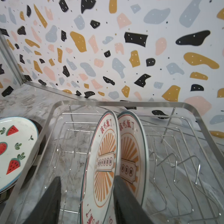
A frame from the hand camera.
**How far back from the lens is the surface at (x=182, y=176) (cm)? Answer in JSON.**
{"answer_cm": 30.8}

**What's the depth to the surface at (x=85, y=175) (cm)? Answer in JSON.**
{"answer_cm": 25.9}

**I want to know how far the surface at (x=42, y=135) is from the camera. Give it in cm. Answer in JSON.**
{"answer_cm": 22.7}

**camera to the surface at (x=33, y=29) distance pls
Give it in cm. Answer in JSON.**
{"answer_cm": 37.1}

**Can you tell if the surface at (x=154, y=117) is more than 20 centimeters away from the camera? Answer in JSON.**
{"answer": true}

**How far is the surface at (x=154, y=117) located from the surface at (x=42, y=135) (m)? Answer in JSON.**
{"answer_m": 0.336}

